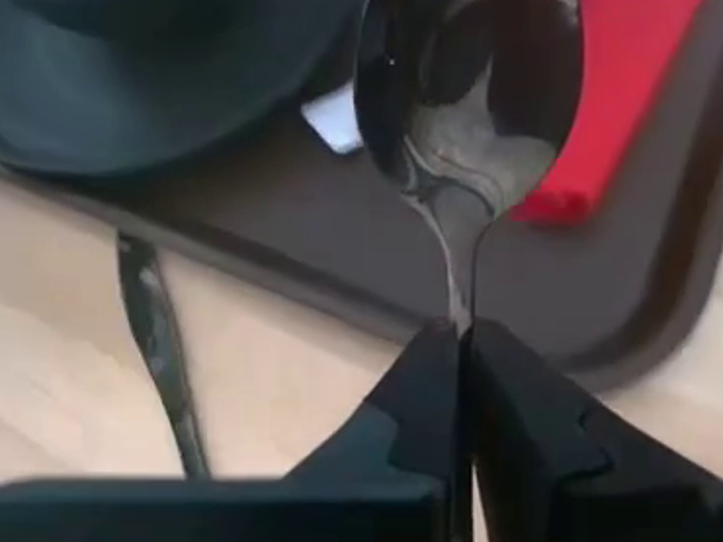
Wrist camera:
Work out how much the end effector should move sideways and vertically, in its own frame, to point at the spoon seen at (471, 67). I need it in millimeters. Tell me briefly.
Move the gripper 2 millimetres right and 48 millimetres up.

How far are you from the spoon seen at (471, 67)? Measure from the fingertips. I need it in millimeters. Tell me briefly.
The gap is 52 millimetres.

